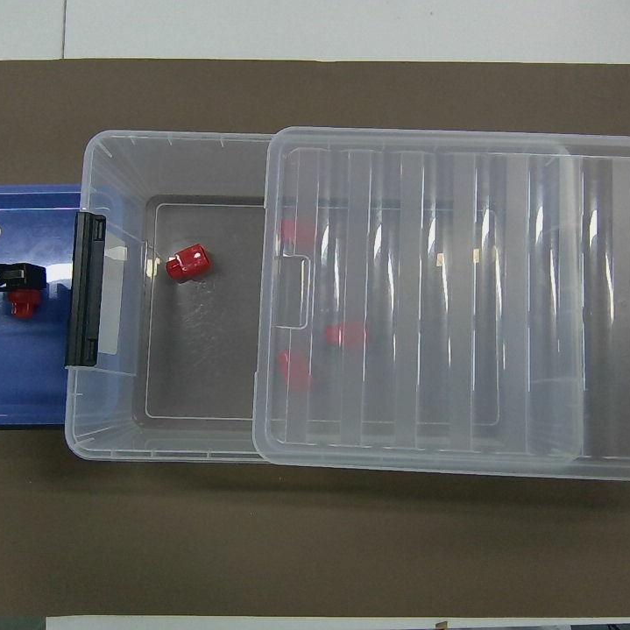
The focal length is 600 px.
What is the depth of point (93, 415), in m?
0.817
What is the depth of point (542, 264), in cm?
68.2
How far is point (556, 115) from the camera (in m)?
0.888
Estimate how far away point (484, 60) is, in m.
0.900
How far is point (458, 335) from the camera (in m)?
0.678
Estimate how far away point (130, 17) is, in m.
0.911
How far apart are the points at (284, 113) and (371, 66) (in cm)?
14.9
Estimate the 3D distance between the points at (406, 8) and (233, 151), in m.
0.346
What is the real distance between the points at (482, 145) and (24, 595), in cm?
82.8
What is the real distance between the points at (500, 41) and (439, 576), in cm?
78.3
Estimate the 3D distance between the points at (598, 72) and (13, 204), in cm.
88.0
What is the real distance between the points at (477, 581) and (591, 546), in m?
0.162
